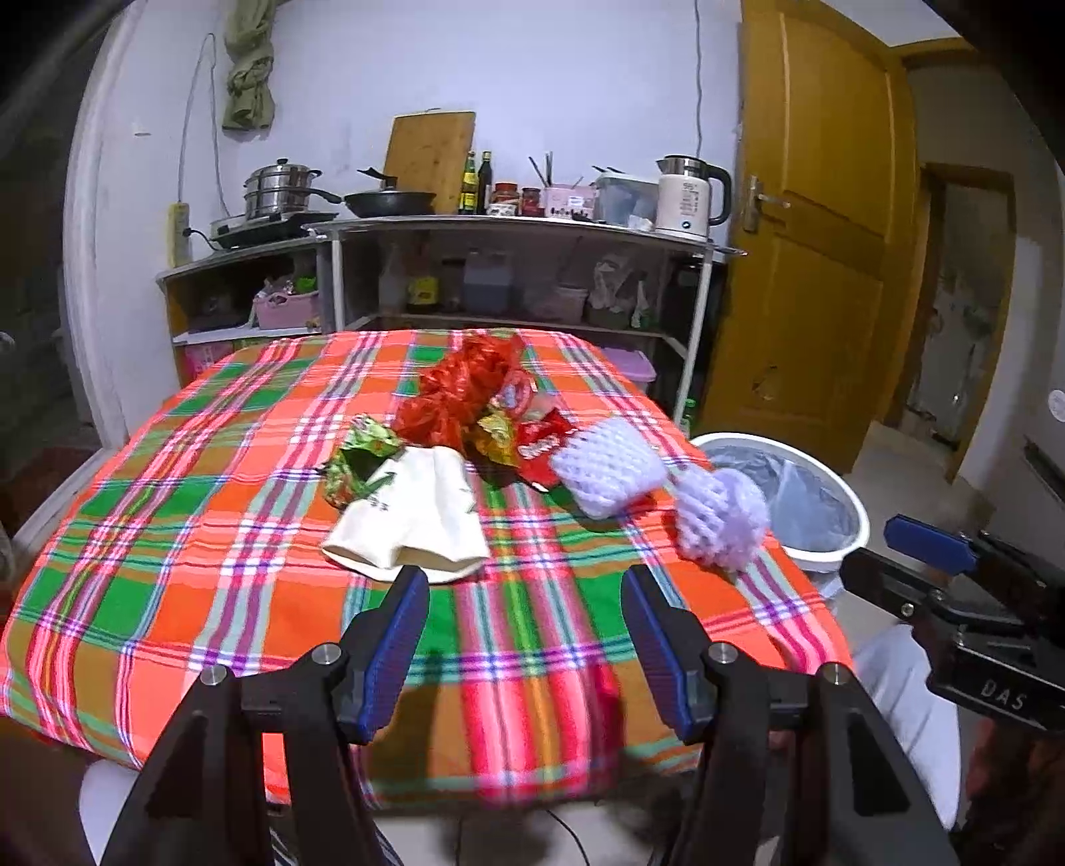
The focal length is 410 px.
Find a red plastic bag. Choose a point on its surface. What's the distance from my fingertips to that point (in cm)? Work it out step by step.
Where the fingertips would meet: at (527, 572), depth ~ 13.1 cm
Red plastic bag: at (456, 389), depth ~ 27.0 cm
Forward = object depth - fingertip depth = 27.0 - 13.1 = 13.9 cm
Right of the fingertips ~ -4.8 cm
Down from the fingertips ~ -8.6 cm
Distance = sqrt(forward**2 + right**2 + down**2) = sqrt(13.9**2 + (-4.8)**2 + (-8.6)**2) = 17.0 cm
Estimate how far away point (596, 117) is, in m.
1.032
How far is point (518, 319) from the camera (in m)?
1.277
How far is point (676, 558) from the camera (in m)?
0.228
